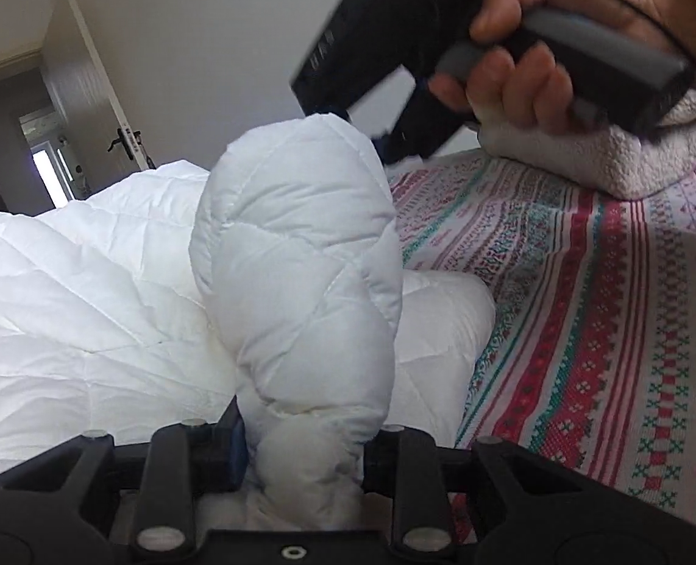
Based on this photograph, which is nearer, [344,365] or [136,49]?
[344,365]

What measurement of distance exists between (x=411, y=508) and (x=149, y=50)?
7.207 feet

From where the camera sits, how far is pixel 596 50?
5.42 inches

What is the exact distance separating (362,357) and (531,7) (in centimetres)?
16.2

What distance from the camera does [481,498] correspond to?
0.09m

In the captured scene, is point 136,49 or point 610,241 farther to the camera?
point 136,49

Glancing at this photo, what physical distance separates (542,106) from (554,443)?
0.437 feet

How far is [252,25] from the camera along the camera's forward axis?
145.1 cm

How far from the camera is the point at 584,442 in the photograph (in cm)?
15.3

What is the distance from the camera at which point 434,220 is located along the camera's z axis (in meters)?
0.49

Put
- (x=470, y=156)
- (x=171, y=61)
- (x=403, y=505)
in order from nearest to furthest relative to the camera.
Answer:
(x=403, y=505) → (x=470, y=156) → (x=171, y=61)

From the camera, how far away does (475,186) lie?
1.781 ft

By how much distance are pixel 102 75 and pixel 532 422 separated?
2.41 m

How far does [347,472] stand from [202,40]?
1895 mm

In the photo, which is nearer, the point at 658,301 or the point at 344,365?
the point at 344,365

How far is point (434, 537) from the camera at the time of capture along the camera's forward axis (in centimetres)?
6.1

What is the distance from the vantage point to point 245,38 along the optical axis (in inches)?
59.03

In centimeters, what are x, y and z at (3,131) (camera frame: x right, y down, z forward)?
(-289.9, -136.0, 289.9)

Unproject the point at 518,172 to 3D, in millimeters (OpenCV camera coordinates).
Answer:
(211, -134, 516)

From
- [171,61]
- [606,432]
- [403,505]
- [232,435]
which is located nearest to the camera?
[403,505]

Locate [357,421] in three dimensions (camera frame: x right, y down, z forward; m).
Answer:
(0.003, 0.034, 0.109)

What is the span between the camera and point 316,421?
0.354 ft

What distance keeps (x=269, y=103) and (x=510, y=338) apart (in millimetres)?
1590
